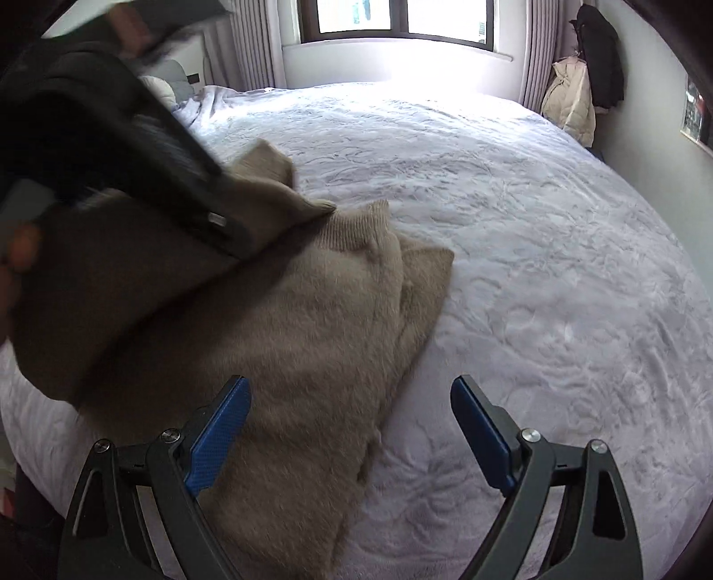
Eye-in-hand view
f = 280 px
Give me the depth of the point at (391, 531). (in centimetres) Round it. 9 centimetres
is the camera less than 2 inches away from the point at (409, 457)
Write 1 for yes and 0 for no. 0
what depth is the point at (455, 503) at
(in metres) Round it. 0.09 metres
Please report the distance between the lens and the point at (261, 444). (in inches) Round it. 4 inches
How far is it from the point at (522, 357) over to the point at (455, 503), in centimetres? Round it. 9 centimetres
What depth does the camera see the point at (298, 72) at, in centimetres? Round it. 133 centimetres
